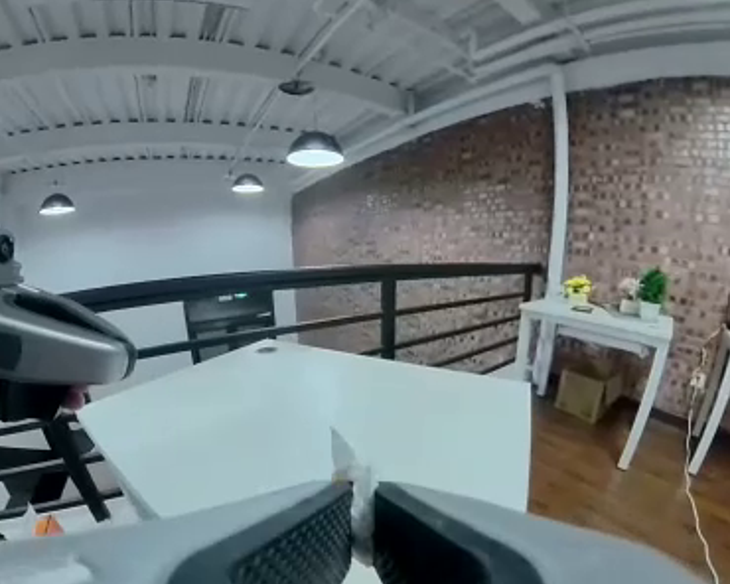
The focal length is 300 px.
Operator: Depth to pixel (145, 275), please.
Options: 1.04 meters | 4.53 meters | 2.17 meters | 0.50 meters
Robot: 4.53 meters
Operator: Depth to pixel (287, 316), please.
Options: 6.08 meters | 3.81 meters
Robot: 6.08 meters
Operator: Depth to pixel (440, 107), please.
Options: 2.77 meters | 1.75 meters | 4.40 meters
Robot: 2.77 meters
